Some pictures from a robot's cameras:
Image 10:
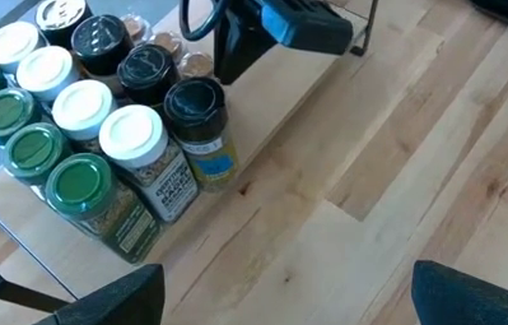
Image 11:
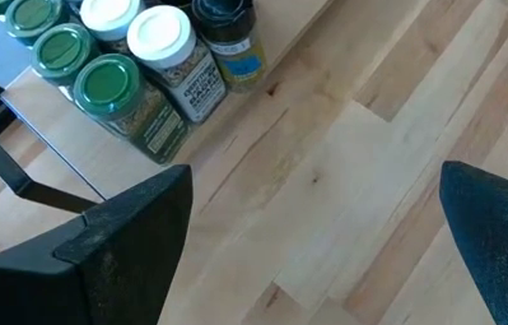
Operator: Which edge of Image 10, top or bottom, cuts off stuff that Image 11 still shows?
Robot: bottom
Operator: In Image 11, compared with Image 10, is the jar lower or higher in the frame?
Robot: higher
